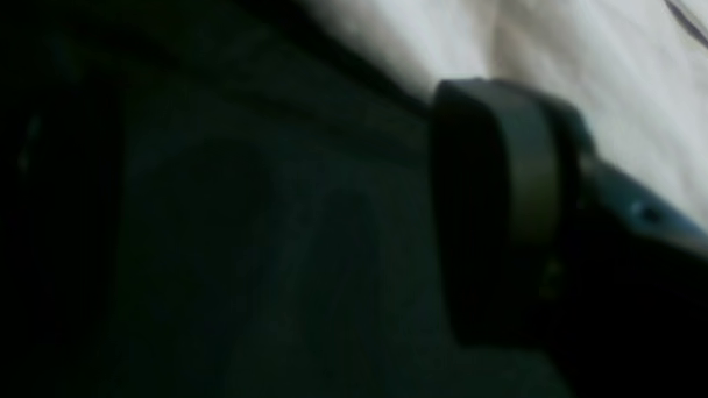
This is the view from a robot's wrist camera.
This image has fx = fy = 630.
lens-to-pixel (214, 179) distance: 14.1 cm
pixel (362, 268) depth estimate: 16.1 cm
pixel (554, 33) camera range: 21.3 cm
